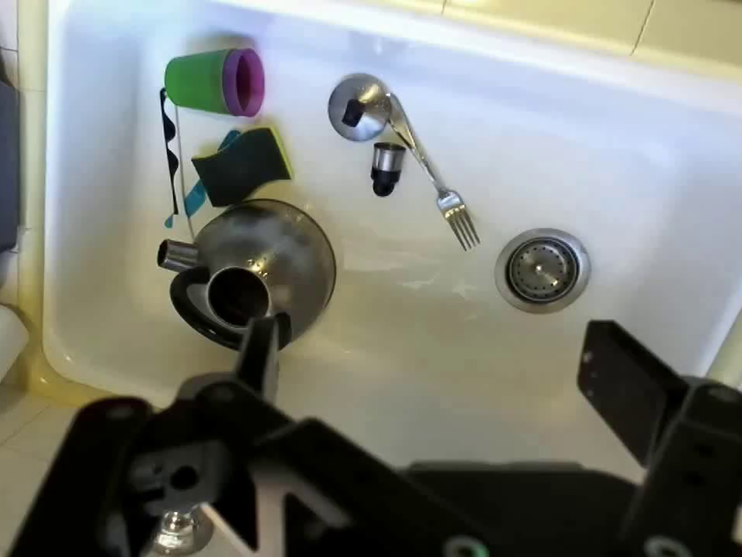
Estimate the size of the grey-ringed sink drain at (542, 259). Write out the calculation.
Actual size ≈ 11.0 cm
Edges: (542, 228), (542, 312)
Size in pixels = 312 - 228 = 84 px
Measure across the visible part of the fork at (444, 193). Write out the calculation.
Actual size ≈ 19.9 cm
Edges: (392, 107), (475, 245)
Size in pixels = sqrt((475 - 392)^2 + (245 - 107)^2) = 161 px
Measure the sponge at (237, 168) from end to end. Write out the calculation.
Actual size ≈ 11.4 cm
Edges: (202, 185), (281, 149)
Size in pixels = sqrt((281 - 202)^2 + (185 - 149)^2) = 87 px
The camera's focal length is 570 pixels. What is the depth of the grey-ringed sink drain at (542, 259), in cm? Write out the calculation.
Depth = focal length * actual size / size in pixels = 570 * 11.0 / 84 = 74.6 cm
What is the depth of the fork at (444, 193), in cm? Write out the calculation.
Depth = focal length * actual size / size in pixels = 570 * 19.9 / 161 = 70.5 cm
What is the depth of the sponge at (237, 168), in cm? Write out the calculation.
Depth = focal length * actual size / size in pixels = 570 * 11.4 / 87 = 74.7 cm
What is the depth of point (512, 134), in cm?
65.9
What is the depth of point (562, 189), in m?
0.670
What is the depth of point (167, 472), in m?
0.112
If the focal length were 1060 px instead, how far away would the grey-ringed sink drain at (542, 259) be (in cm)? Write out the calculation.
Depth = focal length * actual size / size in pixels = 1060 * 11.0 / 84 = 138.8 cm
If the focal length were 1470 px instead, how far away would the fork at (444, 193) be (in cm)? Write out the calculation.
Depth = focal length * actual size / size in pixels = 1470 * 19.9 / 161 = 181.7 cm
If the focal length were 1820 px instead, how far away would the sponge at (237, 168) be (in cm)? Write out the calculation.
Depth = focal length * actual size / size in pixels = 1820 * 11.4 / 87 = 238.5 cm
